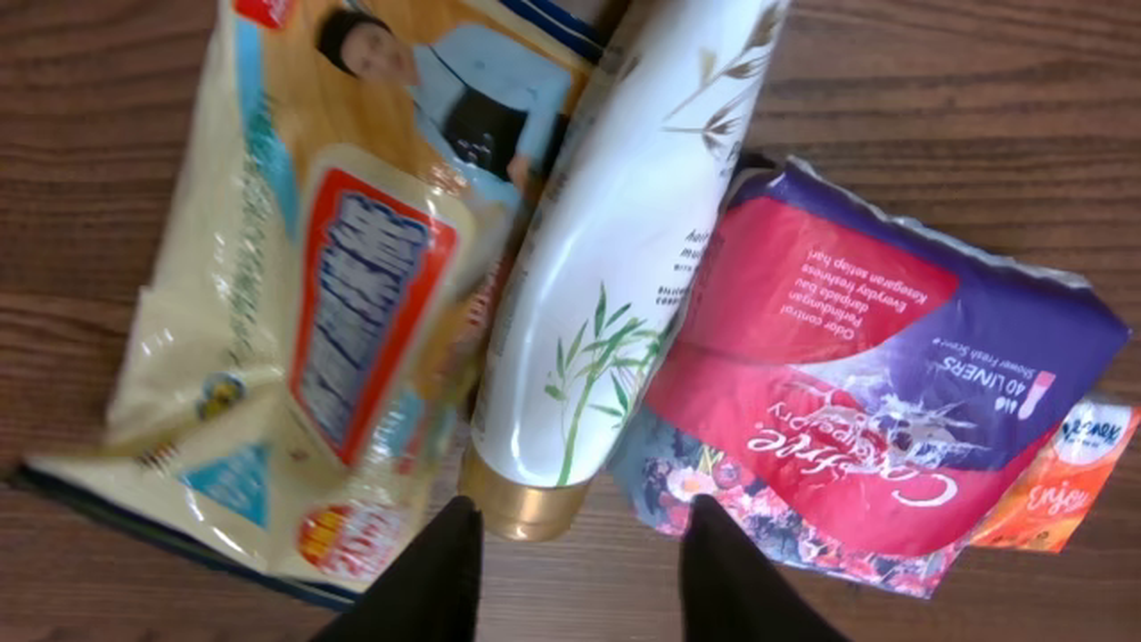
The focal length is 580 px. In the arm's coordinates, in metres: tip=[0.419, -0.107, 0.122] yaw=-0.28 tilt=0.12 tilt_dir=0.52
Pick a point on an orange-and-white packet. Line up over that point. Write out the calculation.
Orange-and-white packet: at (1031, 523)
Going straight down, the gripper lands at: (546, 337)
Offset right in the picture ~ 0.199 m
Offset up in the picture ~ -0.095 m
Picture right, in the arm's axes = (cos(yaw), sin(yaw)) = (cos(-0.28), sin(-0.28)) = (0.961, -0.276)
Picture up, in the arm's axes = (-sin(yaw), cos(yaw)) = (0.276, 0.961)
Move = offset right * picture right + offset up * picture up = 0.199 * (0.961, -0.276) + (-0.095) * (0.276, 0.961) = (0.165, -0.146) m
New position = tip + move = (0.419, -0.107) + (0.165, -0.146) = (0.584, -0.253) m
Distance to move = sqrt(0.165**2 + (-0.146)**2) = 0.220 m
Lined up to begin with (within 0.02 m)? 0.220 >= 0.02, so no
